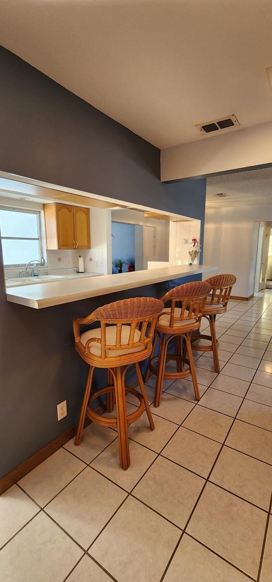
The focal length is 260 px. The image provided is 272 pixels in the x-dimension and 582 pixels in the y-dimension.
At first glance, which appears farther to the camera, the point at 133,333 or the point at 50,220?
the point at 50,220

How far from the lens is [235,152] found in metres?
2.26

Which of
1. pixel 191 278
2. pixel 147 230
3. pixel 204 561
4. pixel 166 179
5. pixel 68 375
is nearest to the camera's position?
pixel 204 561

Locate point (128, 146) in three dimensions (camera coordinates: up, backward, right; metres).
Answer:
(1.26, -2.23, -0.06)

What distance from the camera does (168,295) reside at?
1.95m

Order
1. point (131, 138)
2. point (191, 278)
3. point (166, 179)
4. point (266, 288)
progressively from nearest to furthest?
point (131, 138) → point (166, 179) → point (191, 278) → point (266, 288)

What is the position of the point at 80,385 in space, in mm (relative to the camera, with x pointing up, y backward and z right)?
(-698, -1886, -411)

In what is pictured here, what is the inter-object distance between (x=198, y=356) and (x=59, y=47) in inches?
123

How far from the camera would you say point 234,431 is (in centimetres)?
191

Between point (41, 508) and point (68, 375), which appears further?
point (68, 375)

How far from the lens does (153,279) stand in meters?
2.13

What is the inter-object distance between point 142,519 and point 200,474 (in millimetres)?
441

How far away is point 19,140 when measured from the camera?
1.35 meters

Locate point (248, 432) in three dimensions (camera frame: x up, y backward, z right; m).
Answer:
(-1.06, -1.90, 0.84)

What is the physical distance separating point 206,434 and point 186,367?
1085mm

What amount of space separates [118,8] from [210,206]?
606cm

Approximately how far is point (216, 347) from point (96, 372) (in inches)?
55.4

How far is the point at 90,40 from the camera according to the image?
1235 mm

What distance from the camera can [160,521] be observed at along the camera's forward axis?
1.28 metres

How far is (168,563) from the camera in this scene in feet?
3.67

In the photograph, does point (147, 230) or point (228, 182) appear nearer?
point (228, 182)

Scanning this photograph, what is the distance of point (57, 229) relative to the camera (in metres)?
4.26

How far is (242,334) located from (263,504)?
9.76 ft
